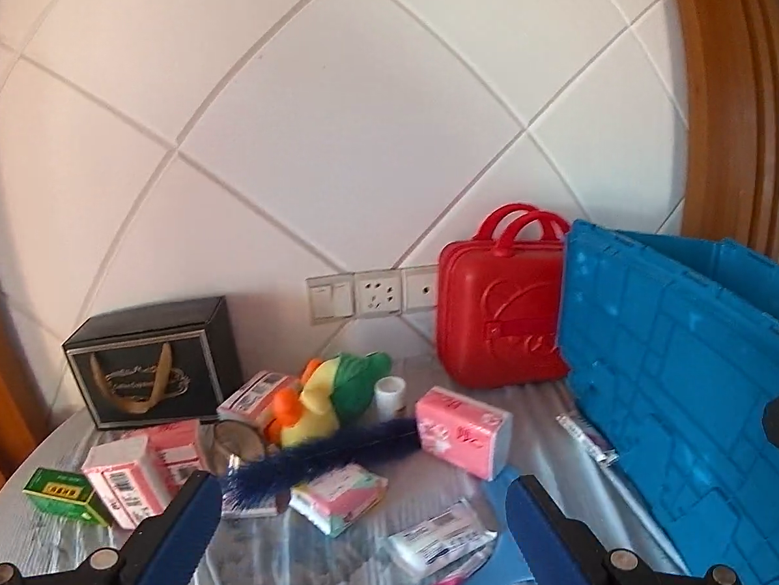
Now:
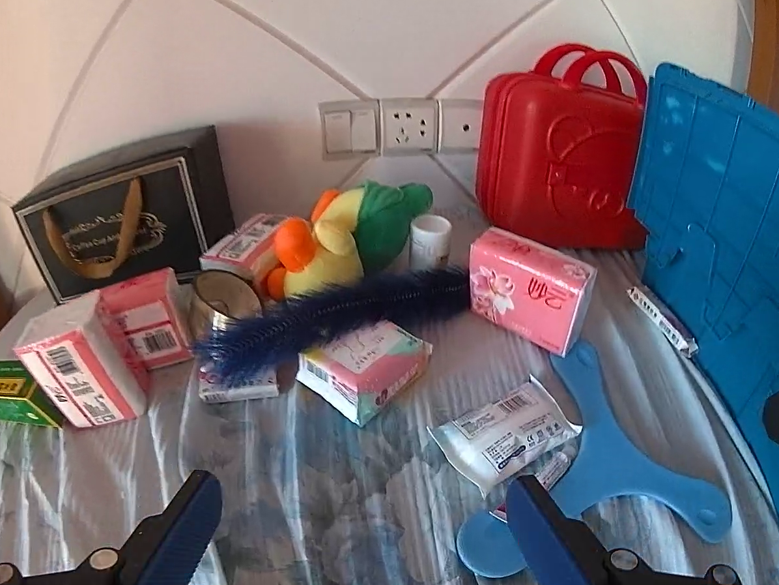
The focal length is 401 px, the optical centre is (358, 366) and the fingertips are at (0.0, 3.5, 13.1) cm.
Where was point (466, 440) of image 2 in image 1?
[405, 545]
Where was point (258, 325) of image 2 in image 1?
[262, 466]
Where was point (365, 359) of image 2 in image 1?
[336, 491]
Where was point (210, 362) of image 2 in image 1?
[228, 492]
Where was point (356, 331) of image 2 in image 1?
[331, 471]
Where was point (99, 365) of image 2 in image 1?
[147, 487]
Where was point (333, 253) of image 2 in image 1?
[315, 413]
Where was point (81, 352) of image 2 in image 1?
[135, 477]
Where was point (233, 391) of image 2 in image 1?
[245, 511]
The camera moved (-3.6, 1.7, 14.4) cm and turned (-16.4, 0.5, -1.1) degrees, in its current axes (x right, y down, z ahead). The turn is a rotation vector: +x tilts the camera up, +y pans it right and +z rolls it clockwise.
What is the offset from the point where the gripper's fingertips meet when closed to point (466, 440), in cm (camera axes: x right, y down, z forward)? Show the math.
Match in image 1: (405, 545)
Lens distortion: small
With the camera's turn undone = (405, 545) rotated by (16.4, -0.5, 1.1) degrees = (396, 421)
Parallax in x = 396 - 466 = -70 px
Pixels from centre = 396 - 358 = 38 px
Depth = (focal length · move right - pixels from centre · move ahead) / parallax = (401 · (-3.6) - 38 · 14.4) / (-70) = (-1443.6 - 547.2) / (-70) = -1990.8 / (-70) = 28.4 cm
Right of the camera ≈ 8.0 cm
Down from the camera ≈ 5.4 cm
Offset = (right, down, depth) - fingertips = (8.0, 5.4, 28.4) - (0.0, 3.5, 13.1) = (8.0, 1.9, 15.3) cm
Would the fingertips close on that exact spot? no
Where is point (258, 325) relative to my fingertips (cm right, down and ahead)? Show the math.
Match in image 1: (262, 466)
Lens distortion: too large to triangulate
Depth by eye ≈ 30.1 cm
Right of the camera ≈ -7.7 cm
Down from the camera ≈ -3.1 cm
Offset = (right, down, depth) - fingertips = (-7.7, -3.1, 30.1) - (0.0, 3.5, 13.1) = (-7.7, -6.6, 17.0) cm
Would the fingertips close on that exact spot? no
